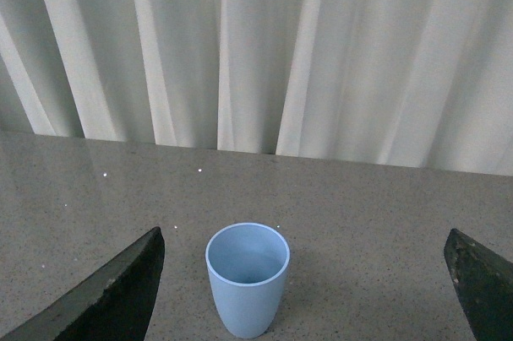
fingertip centering move for the cup:
Left 3 centimeters; down 20 centimeters.
the cup forward offset from the jaw tips along the gripper's pointing direction:
19 centimeters.
